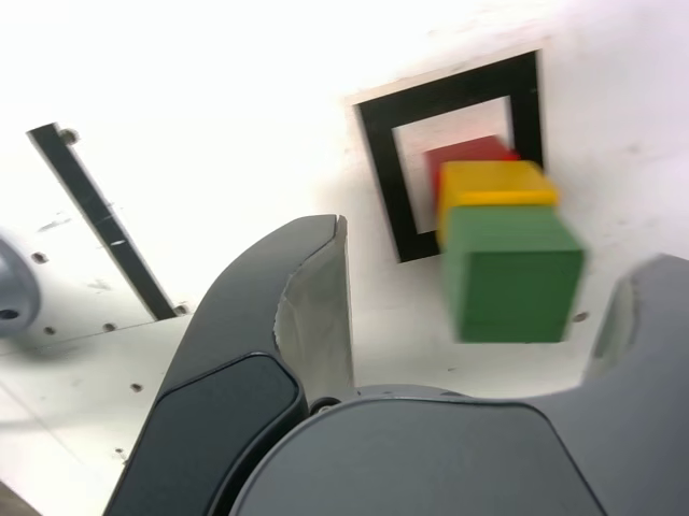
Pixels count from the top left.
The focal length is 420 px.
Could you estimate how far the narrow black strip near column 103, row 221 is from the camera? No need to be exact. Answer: 277 mm
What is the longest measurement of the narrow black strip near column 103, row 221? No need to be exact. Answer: 149 mm
